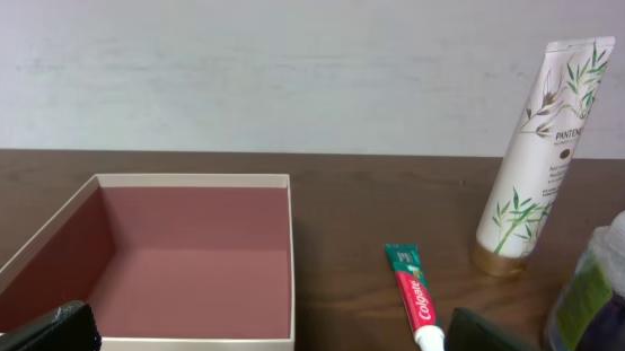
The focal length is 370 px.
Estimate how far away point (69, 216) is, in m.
0.306
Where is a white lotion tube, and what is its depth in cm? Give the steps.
Position in the image: (534, 147)
Edges: (492, 274), (583, 39)
Apparent size = √((583 − 492)² + (274 − 39)²) = 252 px
Physical size ≈ 20.9 cm
Distance from the camera = focal length × physical size / apparent size = 370 × 20.9 / 252 = 30.7 cm
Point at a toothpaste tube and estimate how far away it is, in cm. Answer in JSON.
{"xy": [414, 304], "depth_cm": 30.2}
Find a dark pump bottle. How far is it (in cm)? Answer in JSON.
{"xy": [590, 299], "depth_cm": 23.3}
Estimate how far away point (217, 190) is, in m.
0.349
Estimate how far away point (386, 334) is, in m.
0.298
